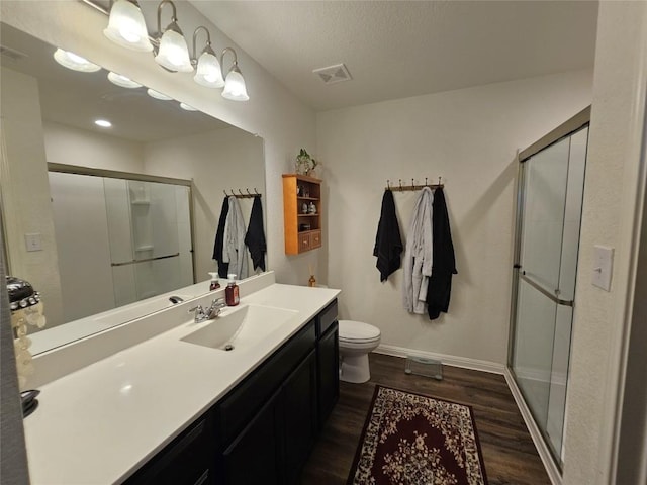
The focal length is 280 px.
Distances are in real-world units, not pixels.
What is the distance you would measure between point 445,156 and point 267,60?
1665mm

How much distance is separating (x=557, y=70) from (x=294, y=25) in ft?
6.57

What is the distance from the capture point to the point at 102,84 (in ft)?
3.76

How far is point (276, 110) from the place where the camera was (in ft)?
7.45

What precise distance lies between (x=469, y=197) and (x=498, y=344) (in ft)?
4.37

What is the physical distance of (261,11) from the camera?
60.4 inches

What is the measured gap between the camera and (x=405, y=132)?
2633 millimetres

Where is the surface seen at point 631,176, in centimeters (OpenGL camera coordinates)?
(72, 15, -65)

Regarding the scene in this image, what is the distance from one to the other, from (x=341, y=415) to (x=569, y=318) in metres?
1.55

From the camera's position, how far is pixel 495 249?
2445mm

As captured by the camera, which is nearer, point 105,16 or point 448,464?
point 105,16

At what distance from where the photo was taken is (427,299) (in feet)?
8.45

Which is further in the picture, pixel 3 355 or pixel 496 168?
pixel 496 168

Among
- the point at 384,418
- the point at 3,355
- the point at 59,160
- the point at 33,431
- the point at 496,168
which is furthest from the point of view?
the point at 496,168

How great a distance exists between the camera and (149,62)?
130 centimetres

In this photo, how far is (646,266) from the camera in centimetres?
63

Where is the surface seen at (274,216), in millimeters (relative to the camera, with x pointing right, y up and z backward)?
(-396, 208, -2264)

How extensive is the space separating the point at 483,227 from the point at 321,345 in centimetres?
177

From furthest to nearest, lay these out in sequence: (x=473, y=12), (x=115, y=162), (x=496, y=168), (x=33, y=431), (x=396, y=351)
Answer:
1. (x=396, y=351)
2. (x=496, y=168)
3. (x=473, y=12)
4. (x=115, y=162)
5. (x=33, y=431)

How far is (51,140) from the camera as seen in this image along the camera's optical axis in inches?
39.2

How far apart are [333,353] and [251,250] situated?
0.92 metres

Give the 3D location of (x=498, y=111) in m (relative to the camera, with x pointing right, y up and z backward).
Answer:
(1.46, 1.09, -2.34)
